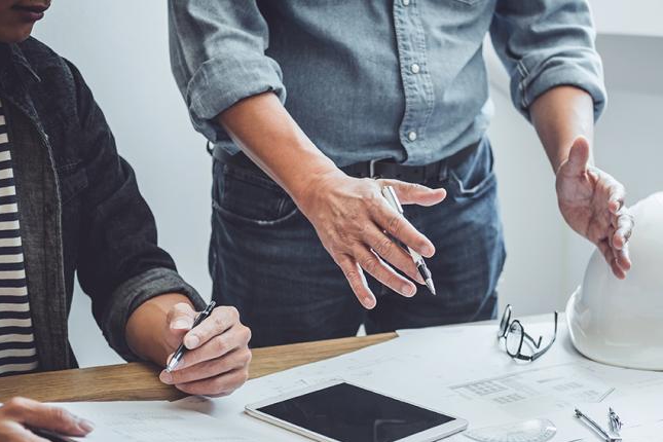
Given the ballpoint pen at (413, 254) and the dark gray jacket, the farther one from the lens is the dark gray jacket.
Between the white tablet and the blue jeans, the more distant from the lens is the blue jeans.
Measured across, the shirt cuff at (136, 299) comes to 0.1 m.
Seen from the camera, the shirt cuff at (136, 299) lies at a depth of 1.6 m.
